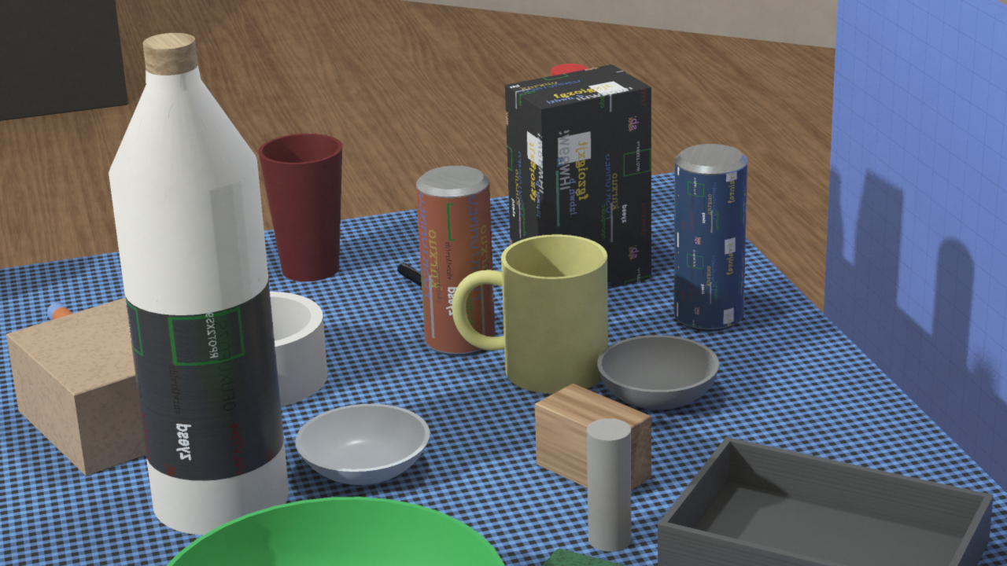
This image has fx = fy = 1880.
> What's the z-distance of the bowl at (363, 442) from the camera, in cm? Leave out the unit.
127
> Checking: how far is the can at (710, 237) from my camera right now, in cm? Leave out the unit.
138
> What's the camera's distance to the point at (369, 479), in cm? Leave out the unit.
121
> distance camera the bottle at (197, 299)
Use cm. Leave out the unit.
111
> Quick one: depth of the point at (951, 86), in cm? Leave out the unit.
151
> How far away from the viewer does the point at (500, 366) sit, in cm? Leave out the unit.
137
